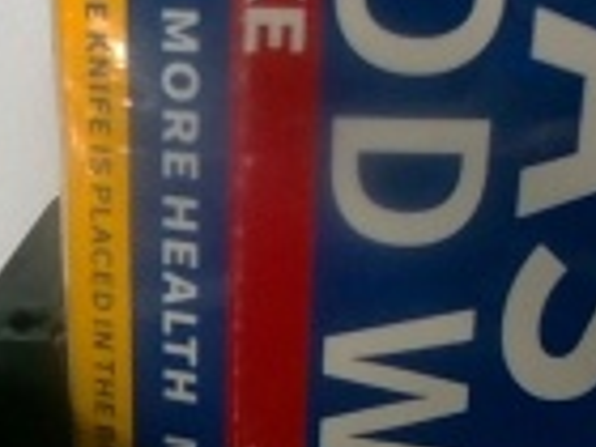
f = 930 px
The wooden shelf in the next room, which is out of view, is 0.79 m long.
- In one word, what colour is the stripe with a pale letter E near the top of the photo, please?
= Red
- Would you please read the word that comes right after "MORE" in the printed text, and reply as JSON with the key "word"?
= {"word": "HEALTH"}
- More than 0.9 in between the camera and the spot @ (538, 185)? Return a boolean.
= true
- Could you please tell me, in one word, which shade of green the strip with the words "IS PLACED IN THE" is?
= Yellow
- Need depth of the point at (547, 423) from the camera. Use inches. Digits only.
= 2.2
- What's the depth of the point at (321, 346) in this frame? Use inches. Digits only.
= 2.1
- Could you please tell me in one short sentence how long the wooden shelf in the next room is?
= The wooden shelf is 0.79 m long.
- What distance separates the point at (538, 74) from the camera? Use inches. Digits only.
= 2.0
